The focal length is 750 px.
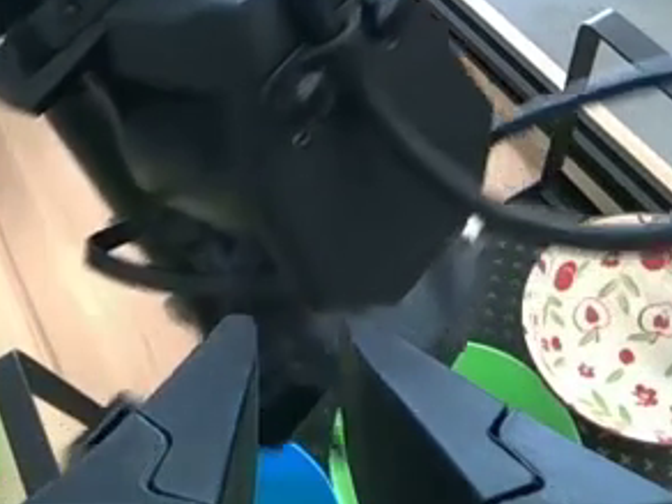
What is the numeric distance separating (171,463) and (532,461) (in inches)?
1.25

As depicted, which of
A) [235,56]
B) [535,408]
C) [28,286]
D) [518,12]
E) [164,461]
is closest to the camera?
[164,461]

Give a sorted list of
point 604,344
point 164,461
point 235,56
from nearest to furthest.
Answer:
point 164,461 → point 235,56 → point 604,344

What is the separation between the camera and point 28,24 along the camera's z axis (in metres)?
0.164

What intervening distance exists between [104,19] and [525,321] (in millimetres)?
275

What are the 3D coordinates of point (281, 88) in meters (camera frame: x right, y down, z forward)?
(-0.011, -0.031, 0.141)

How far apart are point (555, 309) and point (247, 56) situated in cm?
32.0

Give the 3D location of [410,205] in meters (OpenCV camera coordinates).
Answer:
(0.016, -0.010, 0.171)

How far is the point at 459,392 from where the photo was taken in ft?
0.275

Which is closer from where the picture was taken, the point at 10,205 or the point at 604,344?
the point at 604,344

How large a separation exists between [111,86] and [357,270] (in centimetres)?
7.1

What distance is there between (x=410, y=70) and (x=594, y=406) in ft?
0.948

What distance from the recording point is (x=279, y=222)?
0.492 feet

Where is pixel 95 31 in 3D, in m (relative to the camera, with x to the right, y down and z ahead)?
(-0.055, -0.051, 0.166)

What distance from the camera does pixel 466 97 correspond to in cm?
17.5

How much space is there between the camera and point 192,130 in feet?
0.497

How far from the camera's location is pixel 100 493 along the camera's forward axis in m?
0.059

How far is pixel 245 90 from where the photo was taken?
0.139 m

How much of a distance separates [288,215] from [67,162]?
0.442 metres

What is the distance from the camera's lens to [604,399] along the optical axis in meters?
0.409

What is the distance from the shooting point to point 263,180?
0.474 ft

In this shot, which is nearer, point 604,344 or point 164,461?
point 164,461

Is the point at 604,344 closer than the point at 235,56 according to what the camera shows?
No
